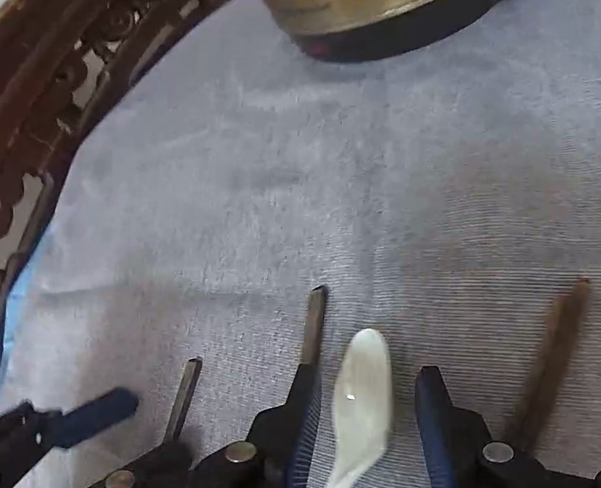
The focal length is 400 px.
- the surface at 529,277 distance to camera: 12.0cm
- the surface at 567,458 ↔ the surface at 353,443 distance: 7.2cm
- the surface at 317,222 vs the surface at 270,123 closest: the surface at 317,222
